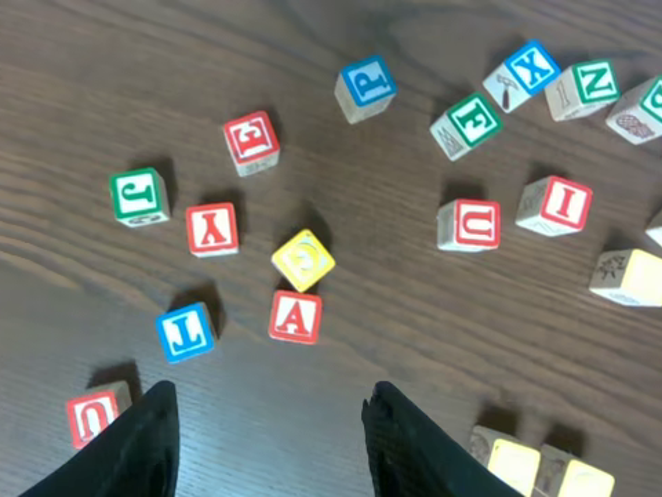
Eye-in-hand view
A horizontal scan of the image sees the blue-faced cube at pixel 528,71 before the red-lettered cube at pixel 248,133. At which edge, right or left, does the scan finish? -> Left
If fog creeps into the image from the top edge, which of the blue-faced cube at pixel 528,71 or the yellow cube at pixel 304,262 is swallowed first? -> The blue-faced cube
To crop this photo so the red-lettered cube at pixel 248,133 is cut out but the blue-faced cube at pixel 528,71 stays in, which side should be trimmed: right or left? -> Left
